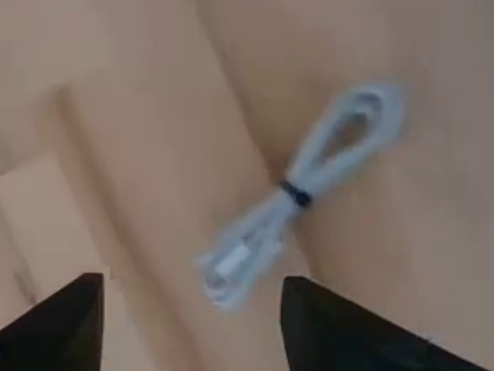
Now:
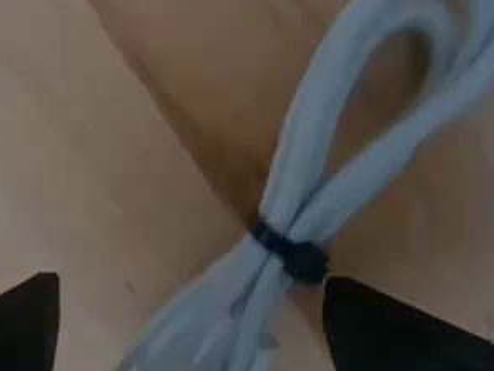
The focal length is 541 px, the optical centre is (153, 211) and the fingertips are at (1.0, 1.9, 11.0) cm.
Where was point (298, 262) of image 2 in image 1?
[301, 202]
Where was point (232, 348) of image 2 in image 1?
[262, 237]
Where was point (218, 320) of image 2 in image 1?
[257, 227]
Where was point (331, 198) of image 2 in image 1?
[320, 175]
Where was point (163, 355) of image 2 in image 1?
[229, 235]
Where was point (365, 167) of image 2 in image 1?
[337, 165]
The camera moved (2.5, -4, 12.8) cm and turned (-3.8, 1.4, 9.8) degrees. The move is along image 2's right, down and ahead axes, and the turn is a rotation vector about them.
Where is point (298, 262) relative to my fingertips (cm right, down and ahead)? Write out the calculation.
Match in image 1: (301, 202)
Lens distortion: small
With the camera's turn undone = (301, 202) rotated by (3.8, -1.4, -9.8) degrees = (281, 142)
Disparity in y = 142 - 262 = -120 px
Pixels from centre = 142 - 211 = -69 px
Depth = (focal length · move down - pixels from centre · move ahead) / disparity = (541 · (-4) - (-69) · 12.8) / (-120) = (-2164 - (-883.2)) / (-120) = -1280.8 / (-120) = 10.7 cm
Right of the camera = (x - centre x) · depth / focal length = (298 - 153) · 10.7 / 541 = 2.9 cm
Down from the camera = (y - centre y) · depth / focal length = (262 - 211) · 10.7 / 541 = 1.0 cm
Offset = (right, down, depth) - fingertips = (2.9, 1.0, 10.7) - (1.0, 1.9, 11.0) = (1.9, -0.9, -0.3) cm
Would closing now pinch that exact spot? yes
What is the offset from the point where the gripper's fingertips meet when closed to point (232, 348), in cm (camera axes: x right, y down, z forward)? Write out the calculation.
Match in image 1: (262, 237)
Lens distortion: small
With the camera's turn undone = (262, 237) rotated by (3.8, -1.4, -9.8) degrees = (248, 184)
Disparity in y = 184 - 348 = -164 px
Pixels from centre = 184 - 211 = -27 px
Depth = (focal length · move down - pixels from centre · move ahead) / disparity = (541 · (-4) - (-27) · 12.8) / (-164) = (-2164 - (-345.6)) / (-164) = -1818.4 / (-164) = 11.1 cm
Right of the camera = (x - centre x) · depth / focal length = (232 - 153) · 11.1 / 541 = 1.6 cm
Down from the camera = (y - centre y) · depth / focal length = (348 - 211) · 11.1 / 541 = 2.8 cm
Offset = (right, down, depth) - fingertips = (1.6, 2.8, 11.1) - (1.0, 1.9, 11.0) = (0.6, 0.9, 0.1) cm
Would closing now pinch that exact spot? yes
